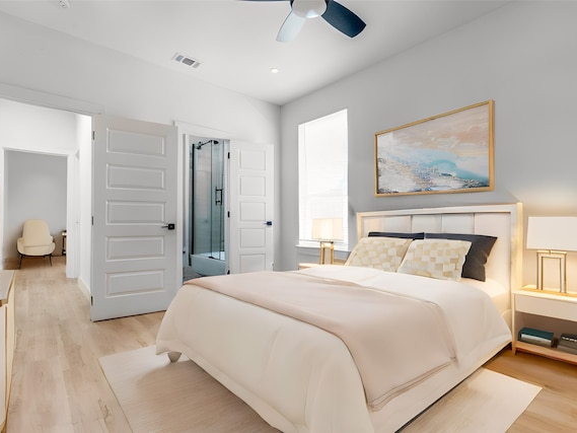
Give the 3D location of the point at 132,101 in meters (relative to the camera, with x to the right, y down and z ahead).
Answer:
(-1.80, -1.33, 3.81)

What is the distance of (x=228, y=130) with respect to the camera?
463 cm

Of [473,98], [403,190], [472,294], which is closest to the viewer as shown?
[472,294]

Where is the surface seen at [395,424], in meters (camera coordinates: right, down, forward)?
(0.46, 0.89, 1.37)

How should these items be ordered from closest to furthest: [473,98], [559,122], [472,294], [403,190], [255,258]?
[472,294], [559,122], [473,98], [403,190], [255,258]

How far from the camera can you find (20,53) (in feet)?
10.2

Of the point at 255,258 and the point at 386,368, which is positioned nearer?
the point at 386,368

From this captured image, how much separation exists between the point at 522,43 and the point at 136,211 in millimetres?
4049

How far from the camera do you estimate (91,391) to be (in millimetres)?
1986

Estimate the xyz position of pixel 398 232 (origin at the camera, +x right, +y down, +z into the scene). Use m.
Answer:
(1.15, 0.17, 3.32)

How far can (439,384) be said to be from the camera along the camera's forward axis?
5.31 ft

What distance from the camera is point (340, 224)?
3804mm

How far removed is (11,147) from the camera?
510 cm

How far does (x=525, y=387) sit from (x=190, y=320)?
2.12 metres

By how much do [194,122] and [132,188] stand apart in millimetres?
1220

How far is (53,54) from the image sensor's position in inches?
130

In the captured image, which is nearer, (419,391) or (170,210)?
(419,391)

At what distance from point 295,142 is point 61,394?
3.97 metres

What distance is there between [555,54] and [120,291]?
4.56 meters

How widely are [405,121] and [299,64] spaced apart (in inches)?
56.0

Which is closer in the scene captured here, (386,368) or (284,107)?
(386,368)

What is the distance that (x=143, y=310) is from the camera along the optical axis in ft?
12.1

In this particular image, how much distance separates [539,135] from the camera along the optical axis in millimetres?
2516
